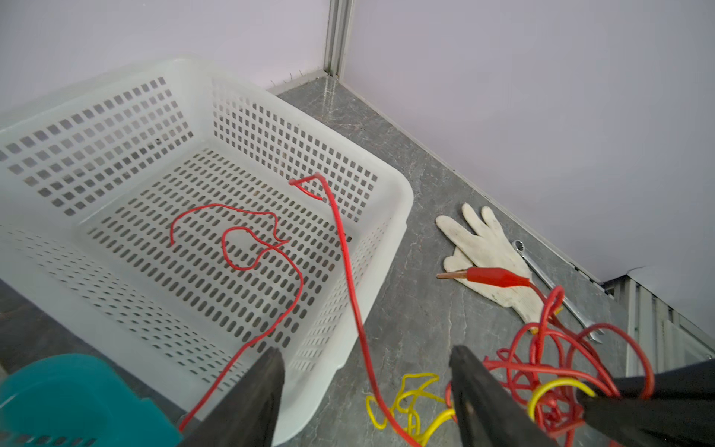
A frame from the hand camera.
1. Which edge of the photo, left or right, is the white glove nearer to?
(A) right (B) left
(A)
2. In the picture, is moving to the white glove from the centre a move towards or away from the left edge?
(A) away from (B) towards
(A)
